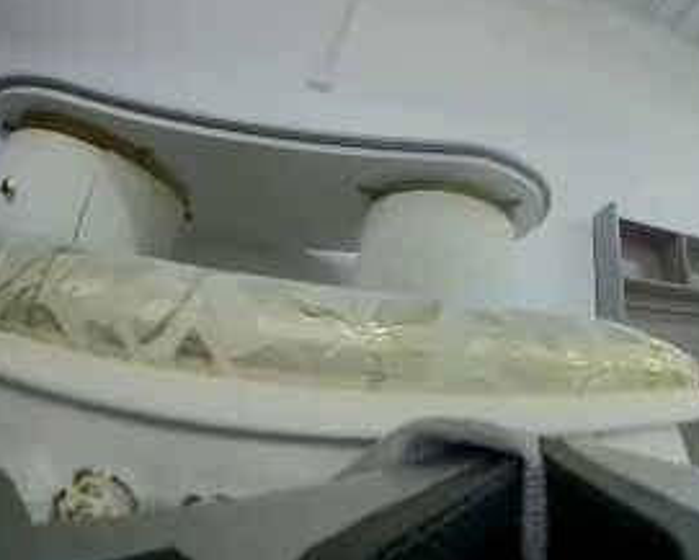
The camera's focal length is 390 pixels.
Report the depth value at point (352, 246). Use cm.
Approx. 100.6 centimeters

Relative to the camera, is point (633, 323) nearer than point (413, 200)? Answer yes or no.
No

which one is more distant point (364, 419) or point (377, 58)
Point (377, 58)

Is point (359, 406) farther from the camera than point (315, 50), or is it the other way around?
Point (315, 50)

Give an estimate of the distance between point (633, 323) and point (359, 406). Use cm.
Approx. 129.0 centimeters

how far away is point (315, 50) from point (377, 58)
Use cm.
Approx. 21.9 centimeters

